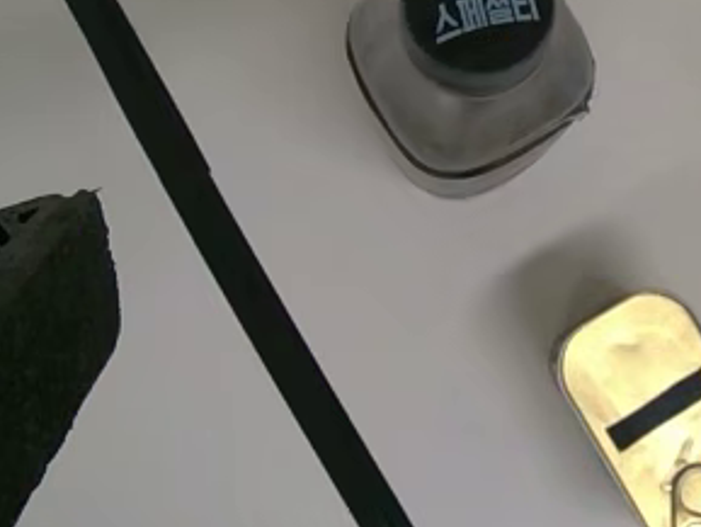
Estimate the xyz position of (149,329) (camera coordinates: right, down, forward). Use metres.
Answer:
(-0.079, 0.025, 0.403)

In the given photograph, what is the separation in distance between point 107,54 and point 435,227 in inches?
6.06

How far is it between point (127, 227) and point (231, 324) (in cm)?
5.8

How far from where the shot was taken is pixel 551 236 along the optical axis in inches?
15.41

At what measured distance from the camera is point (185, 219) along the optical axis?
0.404 metres

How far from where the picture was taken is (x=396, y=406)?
393 mm

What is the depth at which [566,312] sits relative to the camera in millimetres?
390

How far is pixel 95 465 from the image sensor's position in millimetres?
402

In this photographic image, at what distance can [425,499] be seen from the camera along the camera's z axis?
1.283 ft

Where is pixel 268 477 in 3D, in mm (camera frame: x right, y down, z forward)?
(-31, 83, 396)

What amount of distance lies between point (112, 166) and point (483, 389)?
177 millimetres

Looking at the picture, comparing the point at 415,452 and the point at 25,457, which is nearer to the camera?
the point at 25,457

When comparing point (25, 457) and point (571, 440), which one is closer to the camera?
point (25, 457)

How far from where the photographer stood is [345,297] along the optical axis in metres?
0.397

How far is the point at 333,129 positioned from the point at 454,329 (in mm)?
96

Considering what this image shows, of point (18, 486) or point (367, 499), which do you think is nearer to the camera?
point (18, 486)

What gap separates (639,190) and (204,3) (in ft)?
0.655

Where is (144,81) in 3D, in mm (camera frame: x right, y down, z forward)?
(-85, -76, 408)

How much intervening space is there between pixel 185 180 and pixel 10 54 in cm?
9.0

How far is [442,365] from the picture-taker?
39.3cm

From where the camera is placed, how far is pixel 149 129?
1.334ft
